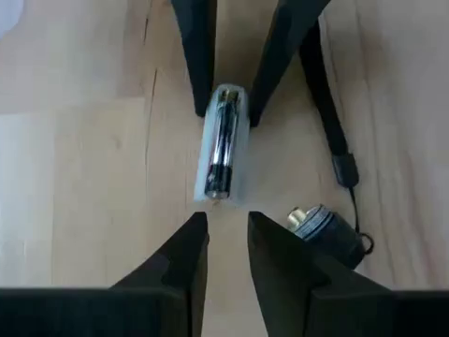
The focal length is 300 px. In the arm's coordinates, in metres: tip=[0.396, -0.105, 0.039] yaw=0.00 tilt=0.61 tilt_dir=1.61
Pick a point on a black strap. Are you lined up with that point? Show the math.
Black strap: at (311, 50)
Where the gripper would land if lowered straight down: (224, 230)
Gap right in the picture: about 0.045 m
Gap up in the picture: about 0.088 m
Picture right, in the arm's axes = (cos(yaw), sin(yaw)) = (cos(0.00), sin(0.00)) = (1.000, 0.000)
Picture up, in the arm's axes = (-sin(yaw), cos(yaw)) = (0.000, 1.000)
Move = gap right * picture right + gap up * picture up = 0.045 * (1.000, 0.000) + 0.088 * (0.000, 1.000) = (0.045, 0.088) m
Goal = tip + move = (0.396, -0.105) + (0.045, 0.088) = (0.441, -0.017) m
Distance to move = sqrt(0.045^2 + 0.088^2) = 0.099 m
Lined up (within 0.02 m)? 0.099 >= 0.02, so no
